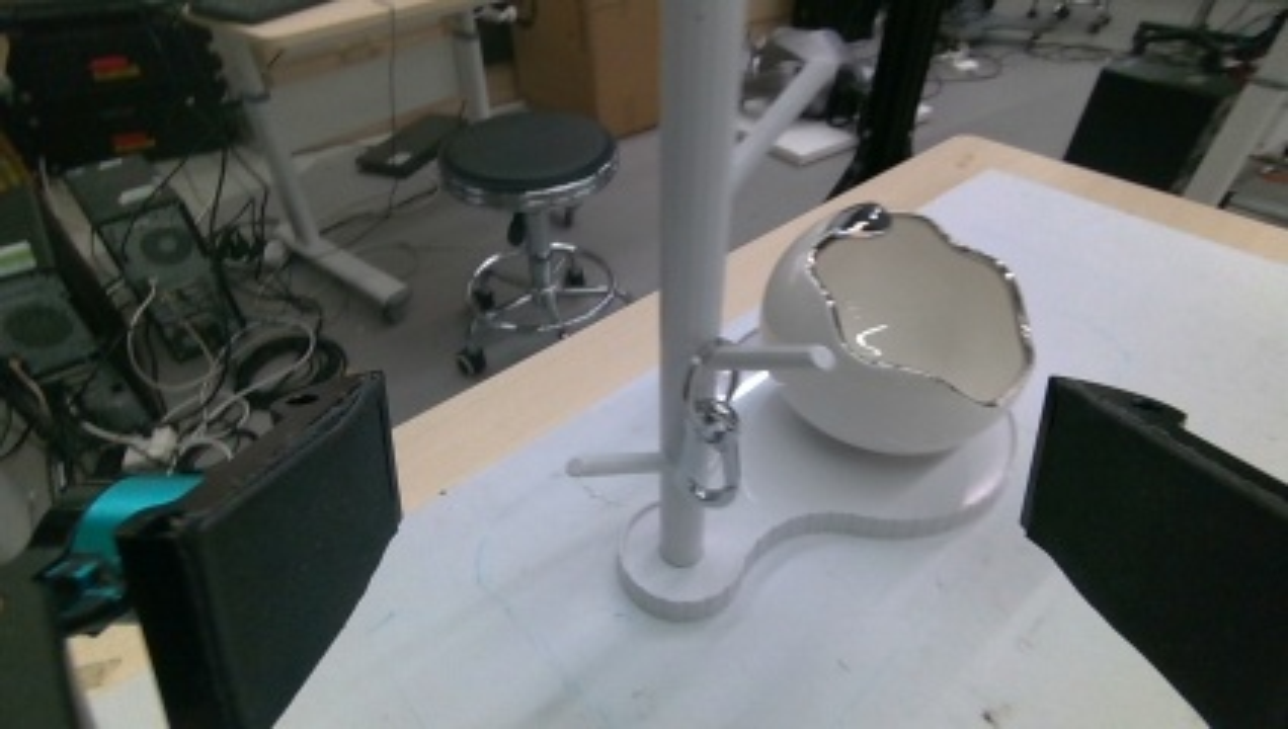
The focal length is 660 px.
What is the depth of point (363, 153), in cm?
206.8
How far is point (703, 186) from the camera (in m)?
0.177
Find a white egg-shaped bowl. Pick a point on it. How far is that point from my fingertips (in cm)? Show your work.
Where the fingertips would meet: pixel (700, 408), depth ≈ 11.4 cm
White egg-shaped bowl: pixel (888, 296), depth ≈ 37.1 cm
Forward = object depth - fingertip depth = 37.1 - 11.4 = 25.7 cm
Right of the fingertips ≈ 12.8 cm
Down from the fingertips ≈ -4.6 cm
Distance = √(forward² + right² + down²) = √(25.7² + 12.8² + (-4.6)²) = 29.1 cm
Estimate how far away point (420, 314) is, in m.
1.523
